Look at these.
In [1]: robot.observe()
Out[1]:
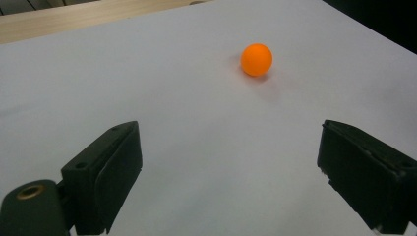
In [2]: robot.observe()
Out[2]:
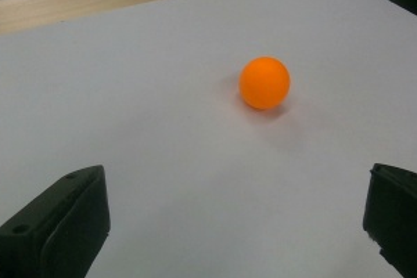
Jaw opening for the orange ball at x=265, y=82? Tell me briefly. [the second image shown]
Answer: I'd say 1.5 in.
